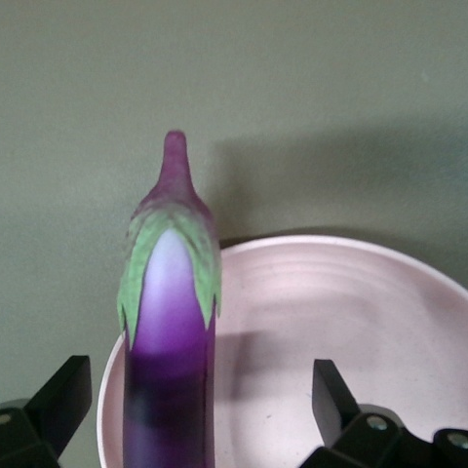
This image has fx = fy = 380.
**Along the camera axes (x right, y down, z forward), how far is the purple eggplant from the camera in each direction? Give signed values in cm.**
[-1.9, 1.7, 13.0]

